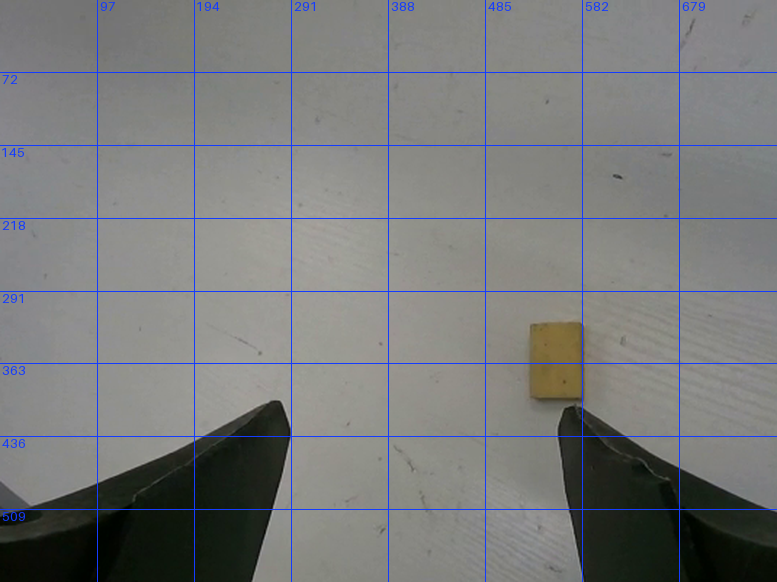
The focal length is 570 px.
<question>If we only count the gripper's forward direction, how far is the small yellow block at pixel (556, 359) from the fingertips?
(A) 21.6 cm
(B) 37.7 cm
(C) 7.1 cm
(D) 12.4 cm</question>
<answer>C</answer>
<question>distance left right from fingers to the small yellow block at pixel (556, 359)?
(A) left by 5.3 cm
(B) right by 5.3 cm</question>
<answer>B</answer>
